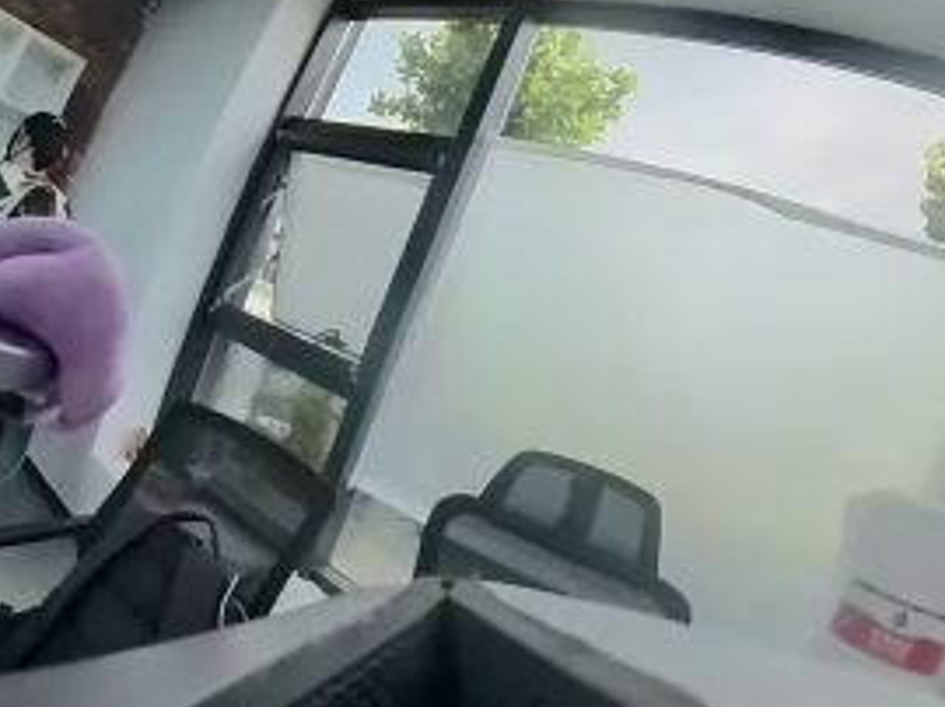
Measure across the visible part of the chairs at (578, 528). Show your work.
Real span ≈ 44.2 cm
Edges: (434, 505), (658, 542)
Span in pixels = sqrt((658 - 434)^2 + (542 - 505)^2) = 227 px
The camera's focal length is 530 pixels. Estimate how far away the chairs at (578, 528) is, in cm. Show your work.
Distance from the camera = focal length * real span / span in pixels = 530 * 44.2 / 227 = 103.2 cm
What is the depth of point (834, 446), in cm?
117.2
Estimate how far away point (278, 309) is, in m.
2.081
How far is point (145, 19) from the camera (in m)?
2.432
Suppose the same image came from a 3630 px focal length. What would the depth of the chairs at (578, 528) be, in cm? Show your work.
Distance from the camera = focal length * real span / span in pixels = 3630 * 44.2 / 227 = 706.8 cm
